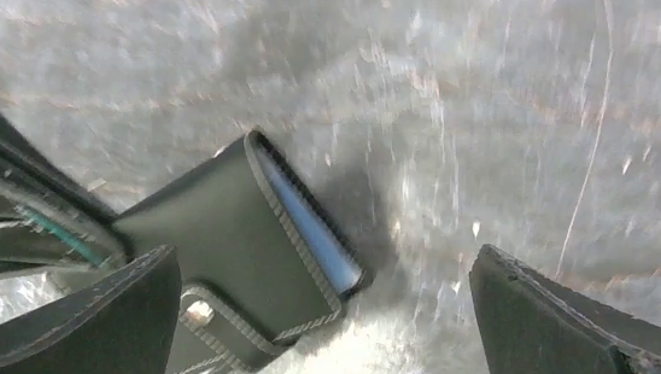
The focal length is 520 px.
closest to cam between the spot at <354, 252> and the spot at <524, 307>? It's the spot at <524, 307>.
